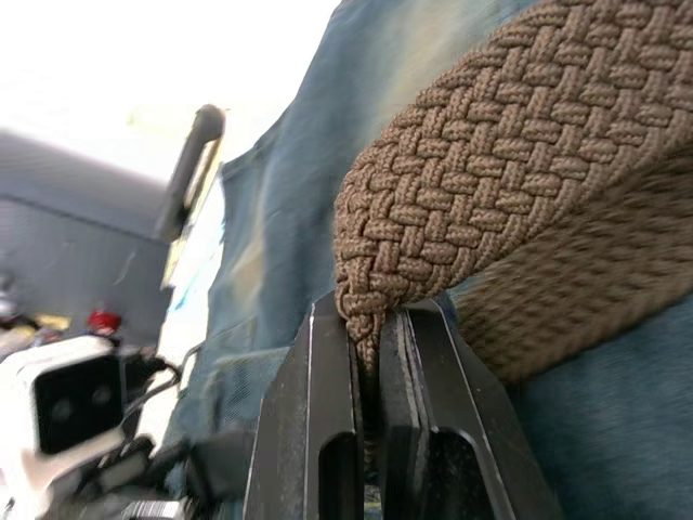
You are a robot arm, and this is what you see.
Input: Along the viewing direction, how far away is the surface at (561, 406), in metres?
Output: That's 0.10 metres.
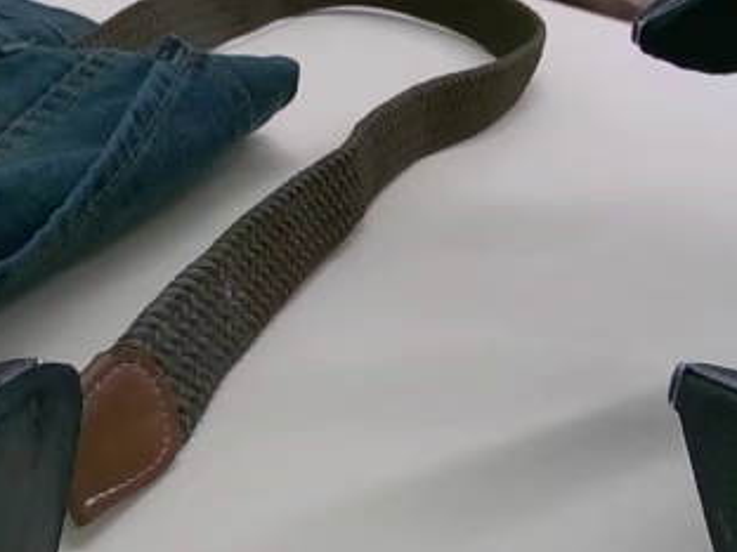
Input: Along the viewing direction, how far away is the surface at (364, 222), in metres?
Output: That's 0.32 metres.
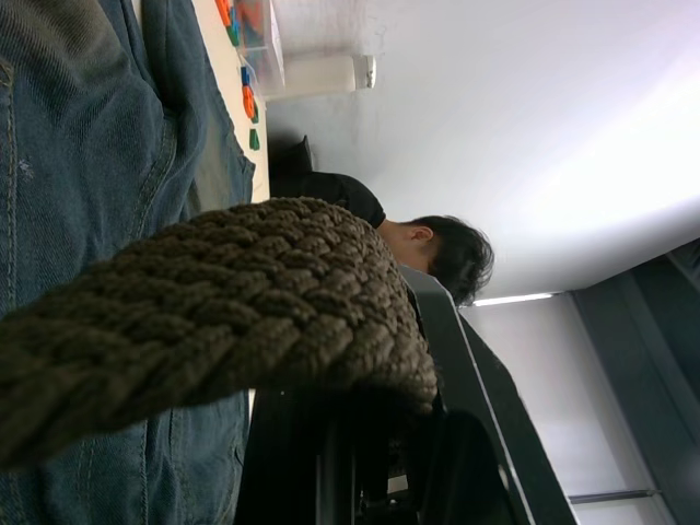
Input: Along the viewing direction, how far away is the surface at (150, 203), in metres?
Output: That's 0.25 metres.
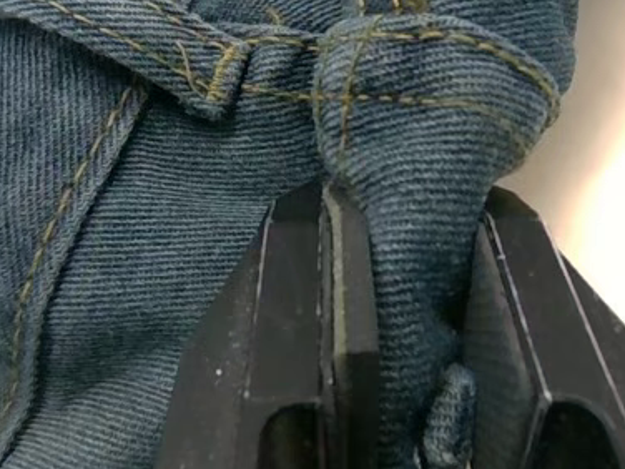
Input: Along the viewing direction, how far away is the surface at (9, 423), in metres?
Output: That's 0.10 metres.
